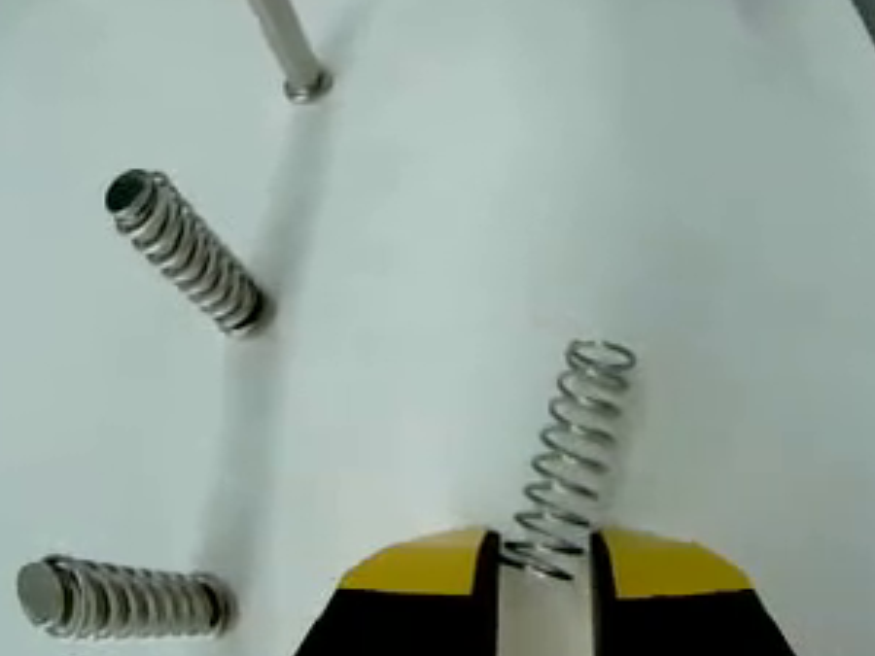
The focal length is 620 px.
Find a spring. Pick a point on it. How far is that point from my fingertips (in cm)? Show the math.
Where the fingertips would meet: pixel (548, 558), depth ≈ 11.6 cm
Spring: pixel (573, 467), depth ≈ 13.1 cm
Forward = object depth - fingertip depth = 13.1 - 11.6 = 1.5 cm
Right of the fingertips ≈ 0.6 cm
Down from the fingertips ≈ -1.5 cm
Distance = √(forward² + right² + down²) = √(1.5² + 0.6² + (-1.5)²) = 2.2 cm
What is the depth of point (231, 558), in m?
0.123
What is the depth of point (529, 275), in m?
0.154
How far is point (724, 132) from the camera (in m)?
0.173
